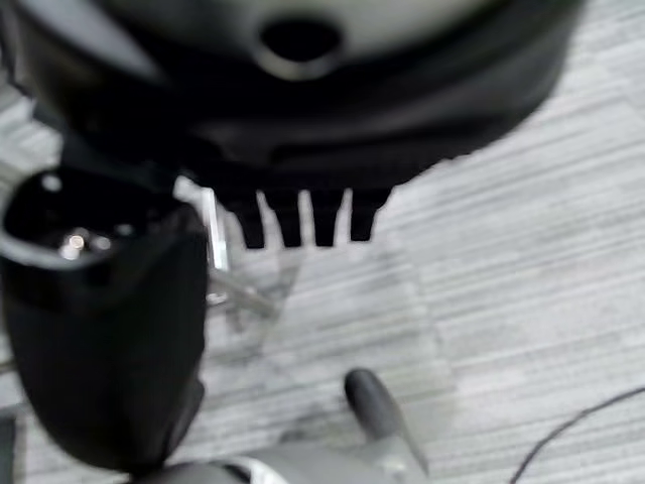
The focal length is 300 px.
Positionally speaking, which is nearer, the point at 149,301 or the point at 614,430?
the point at 149,301

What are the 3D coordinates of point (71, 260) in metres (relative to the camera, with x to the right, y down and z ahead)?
(-0.052, 0.002, 0.064)

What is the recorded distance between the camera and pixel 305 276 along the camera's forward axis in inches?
25.65

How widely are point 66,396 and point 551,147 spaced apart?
2.415 feet

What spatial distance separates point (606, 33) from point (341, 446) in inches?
37.06

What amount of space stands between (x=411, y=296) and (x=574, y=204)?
320 mm

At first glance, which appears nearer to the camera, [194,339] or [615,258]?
[194,339]

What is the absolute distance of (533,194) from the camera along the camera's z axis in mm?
560

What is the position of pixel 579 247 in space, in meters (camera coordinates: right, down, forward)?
(0.429, -0.005, 0.511)

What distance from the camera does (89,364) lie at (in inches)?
3.03

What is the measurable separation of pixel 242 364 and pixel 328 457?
0.458 metres

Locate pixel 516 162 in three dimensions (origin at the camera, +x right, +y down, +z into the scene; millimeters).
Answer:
(370, -167, 586)

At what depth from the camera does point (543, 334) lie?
49.3 cm

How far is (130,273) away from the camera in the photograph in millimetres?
72

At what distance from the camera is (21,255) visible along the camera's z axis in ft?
0.207

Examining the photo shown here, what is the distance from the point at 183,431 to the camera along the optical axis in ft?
0.376

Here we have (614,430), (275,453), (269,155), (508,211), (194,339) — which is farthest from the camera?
(508,211)

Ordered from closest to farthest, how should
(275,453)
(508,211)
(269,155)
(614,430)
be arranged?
1. (269,155)
2. (275,453)
3. (614,430)
4. (508,211)

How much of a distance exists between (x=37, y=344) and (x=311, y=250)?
1.957 feet

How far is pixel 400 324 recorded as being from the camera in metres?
0.564

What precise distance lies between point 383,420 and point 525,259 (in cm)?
36.0

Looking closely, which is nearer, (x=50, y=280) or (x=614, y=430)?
(x=50, y=280)

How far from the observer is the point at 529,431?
46.4 centimetres
